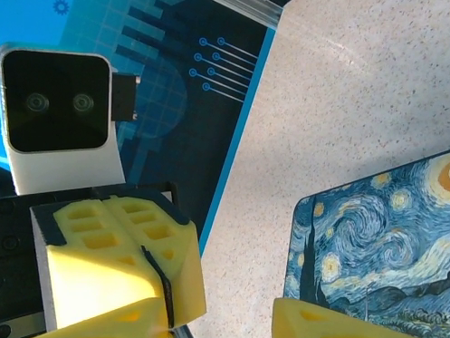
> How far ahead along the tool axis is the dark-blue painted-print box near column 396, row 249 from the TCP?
11.5 centimetres
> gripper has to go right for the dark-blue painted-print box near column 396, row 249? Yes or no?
yes
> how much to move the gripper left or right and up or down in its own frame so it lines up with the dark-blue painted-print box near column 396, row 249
11.5 centimetres right / 6.5 centimetres down
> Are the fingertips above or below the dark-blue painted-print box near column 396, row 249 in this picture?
below
